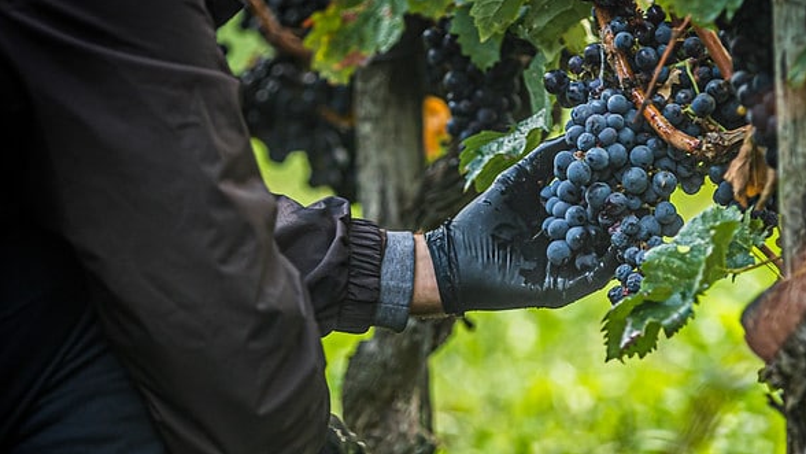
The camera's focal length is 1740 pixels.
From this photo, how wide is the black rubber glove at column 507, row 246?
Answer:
The width across the black rubber glove at column 507, row 246 works out to 0.4 ft.
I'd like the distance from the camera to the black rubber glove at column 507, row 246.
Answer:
Seen from the camera, the black rubber glove at column 507, row 246 lies at a depth of 4.3 ft.
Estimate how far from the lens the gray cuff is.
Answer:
In camera coordinates, the gray cuff has a depth of 4.3 ft.
